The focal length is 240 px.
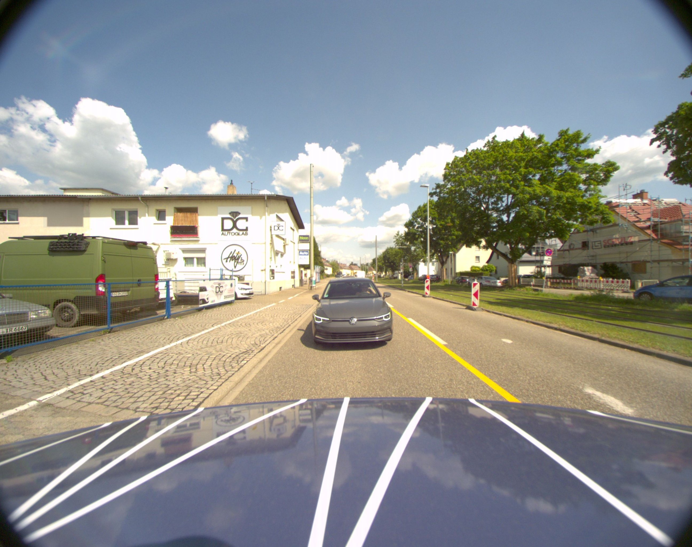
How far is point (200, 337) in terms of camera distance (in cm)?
632

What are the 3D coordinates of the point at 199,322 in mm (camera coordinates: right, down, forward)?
(-5009, 1565, 8258)

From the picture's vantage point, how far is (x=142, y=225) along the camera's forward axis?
17883 millimetres

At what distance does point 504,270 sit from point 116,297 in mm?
52627

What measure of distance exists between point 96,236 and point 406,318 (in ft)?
75.4

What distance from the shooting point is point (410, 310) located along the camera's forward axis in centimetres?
1067

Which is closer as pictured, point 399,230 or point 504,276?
point 504,276

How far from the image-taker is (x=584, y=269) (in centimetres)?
2589

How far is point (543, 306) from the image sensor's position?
1228cm

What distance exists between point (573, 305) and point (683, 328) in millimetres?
5951

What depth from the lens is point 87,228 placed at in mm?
17941

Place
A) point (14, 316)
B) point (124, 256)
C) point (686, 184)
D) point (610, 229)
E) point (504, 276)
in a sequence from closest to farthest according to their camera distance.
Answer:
point (14, 316)
point (124, 256)
point (686, 184)
point (610, 229)
point (504, 276)

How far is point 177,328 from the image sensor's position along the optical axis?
286 inches

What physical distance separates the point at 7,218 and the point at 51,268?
28045 millimetres

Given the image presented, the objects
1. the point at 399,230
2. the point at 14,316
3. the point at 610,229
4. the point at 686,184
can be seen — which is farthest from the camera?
the point at 399,230

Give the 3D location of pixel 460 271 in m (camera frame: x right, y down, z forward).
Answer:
(24.52, -1.11, 52.82)

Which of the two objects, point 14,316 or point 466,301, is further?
point 466,301

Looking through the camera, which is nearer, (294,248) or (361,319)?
(361,319)

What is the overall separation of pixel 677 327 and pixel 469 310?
5829mm

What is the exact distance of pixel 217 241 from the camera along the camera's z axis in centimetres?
1786

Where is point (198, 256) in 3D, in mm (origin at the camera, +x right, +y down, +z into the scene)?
(-11114, -1502, 18112)

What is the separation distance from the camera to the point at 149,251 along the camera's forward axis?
330 inches

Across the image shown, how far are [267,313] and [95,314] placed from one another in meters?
5.38
